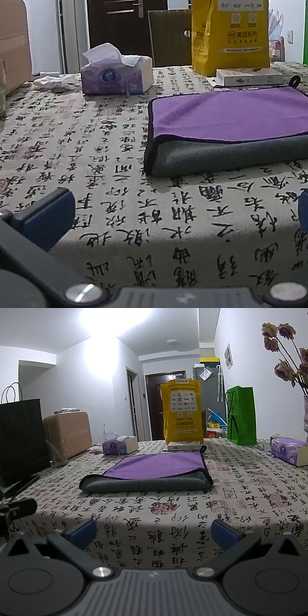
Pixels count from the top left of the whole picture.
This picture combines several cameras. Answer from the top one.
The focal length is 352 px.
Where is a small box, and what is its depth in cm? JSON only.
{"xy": [248, 77], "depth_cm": 71.6}
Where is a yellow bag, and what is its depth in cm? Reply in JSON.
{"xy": [232, 18], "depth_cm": 79.0}
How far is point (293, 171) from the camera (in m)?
0.341
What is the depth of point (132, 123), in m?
0.516
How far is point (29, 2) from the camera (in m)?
2.737
